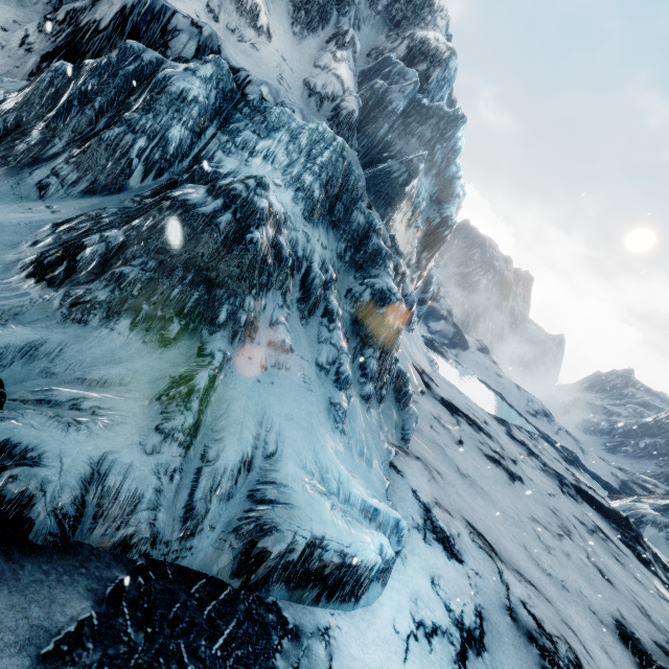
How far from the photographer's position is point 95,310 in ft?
13.7

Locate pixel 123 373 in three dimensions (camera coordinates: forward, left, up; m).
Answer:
(4.01, 2.53, -0.47)

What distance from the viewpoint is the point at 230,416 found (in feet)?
14.6

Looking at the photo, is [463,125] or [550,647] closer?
[550,647]

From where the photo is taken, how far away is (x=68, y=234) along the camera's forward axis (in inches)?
188

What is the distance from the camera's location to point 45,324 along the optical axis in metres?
3.98

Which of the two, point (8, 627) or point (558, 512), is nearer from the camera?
point (8, 627)

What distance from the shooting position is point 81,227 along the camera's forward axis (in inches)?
190

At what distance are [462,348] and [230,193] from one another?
52643 millimetres

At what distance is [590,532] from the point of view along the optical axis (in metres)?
15.0

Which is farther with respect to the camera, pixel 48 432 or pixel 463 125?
pixel 463 125

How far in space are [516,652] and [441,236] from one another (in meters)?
22.8

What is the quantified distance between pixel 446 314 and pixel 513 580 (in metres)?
51.7

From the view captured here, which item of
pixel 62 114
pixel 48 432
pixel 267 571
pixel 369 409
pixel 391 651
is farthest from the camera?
pixel 369 409

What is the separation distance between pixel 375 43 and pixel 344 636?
1277 inches

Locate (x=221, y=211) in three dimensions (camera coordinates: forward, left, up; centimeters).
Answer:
(484, 164, 178)

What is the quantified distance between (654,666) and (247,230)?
13355 mm

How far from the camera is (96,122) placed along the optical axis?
5.89 metres

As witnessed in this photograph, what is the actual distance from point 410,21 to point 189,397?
34.1 meters

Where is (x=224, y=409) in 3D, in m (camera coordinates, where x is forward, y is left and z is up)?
(4.48, 1.48, -1.00)

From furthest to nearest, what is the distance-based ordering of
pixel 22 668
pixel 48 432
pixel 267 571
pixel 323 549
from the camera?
1. pixel 323 549
2. pixel 267 571
3. pixel 48 432
4. pixel 22 668

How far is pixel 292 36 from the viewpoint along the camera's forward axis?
18.0 m

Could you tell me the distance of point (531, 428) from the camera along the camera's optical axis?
40.8 m
